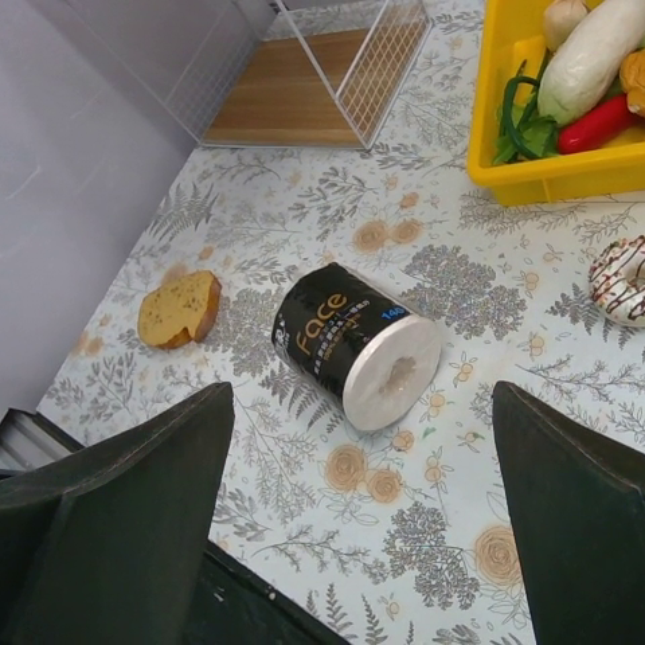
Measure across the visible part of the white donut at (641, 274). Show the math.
Physical span ≈ 6.8 cm
Opposite edges: (639, 237), (639, 327)
Span in pixels = 327 - 237 = 90 px
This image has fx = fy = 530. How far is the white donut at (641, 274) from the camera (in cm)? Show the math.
Depth = focal length * physical span / span in pixels = 530 * 6.8 / 90 = 40.0 cm
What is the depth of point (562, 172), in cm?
41.6
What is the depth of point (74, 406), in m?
0.656
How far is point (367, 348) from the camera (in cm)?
37.5
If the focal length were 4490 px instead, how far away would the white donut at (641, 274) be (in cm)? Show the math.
Depth = focal length * physical span / span in pixels = 4490 * 6.8 / 90 = 339.2 cm
